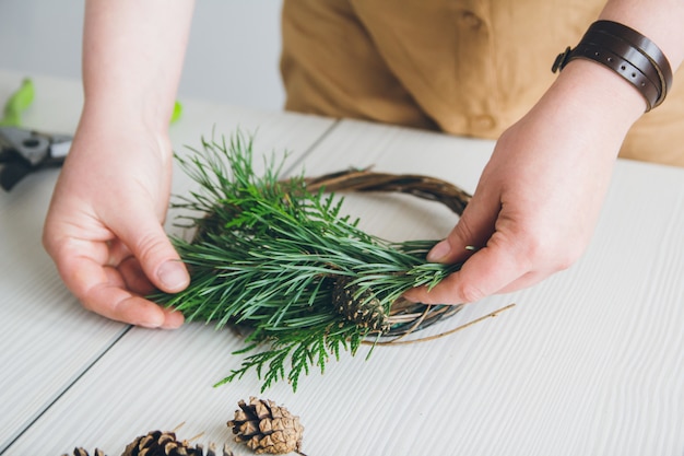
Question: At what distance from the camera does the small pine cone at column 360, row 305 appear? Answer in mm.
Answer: 659 millimeters

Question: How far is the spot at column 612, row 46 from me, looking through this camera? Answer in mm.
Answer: 688 millimeters

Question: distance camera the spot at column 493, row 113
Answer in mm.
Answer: 904 millimeters

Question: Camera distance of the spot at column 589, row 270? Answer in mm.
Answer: 759 millimeters

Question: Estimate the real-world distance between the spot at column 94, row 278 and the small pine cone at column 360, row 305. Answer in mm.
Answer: 179 millimeters

